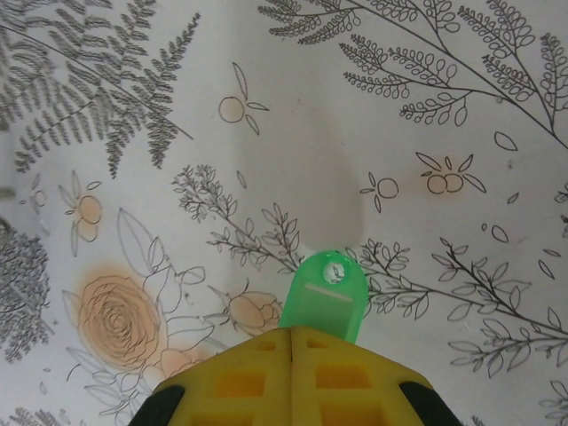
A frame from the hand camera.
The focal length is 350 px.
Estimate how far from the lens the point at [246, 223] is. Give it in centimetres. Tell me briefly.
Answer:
Roughly 11.0 cm from the viewpoint.
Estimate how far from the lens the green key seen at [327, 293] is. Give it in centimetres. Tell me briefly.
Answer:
Roughly 9.9 cm from the viewpoint.
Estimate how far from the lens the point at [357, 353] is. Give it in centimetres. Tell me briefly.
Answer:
Roughly 7.4 cm from the viewpoint.
